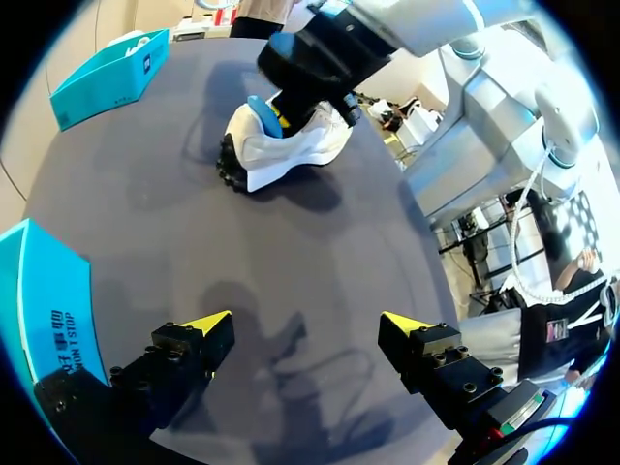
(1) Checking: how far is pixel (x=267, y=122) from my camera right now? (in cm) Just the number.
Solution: 20.7
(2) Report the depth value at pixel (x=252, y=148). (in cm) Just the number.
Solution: 22.8
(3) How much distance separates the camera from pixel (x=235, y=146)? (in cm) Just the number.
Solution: 22.8
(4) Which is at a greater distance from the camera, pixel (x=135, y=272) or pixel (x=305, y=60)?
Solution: pixel (x=135, y=272)
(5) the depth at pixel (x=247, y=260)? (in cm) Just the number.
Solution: 25.4
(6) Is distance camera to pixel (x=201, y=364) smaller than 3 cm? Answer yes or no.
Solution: no
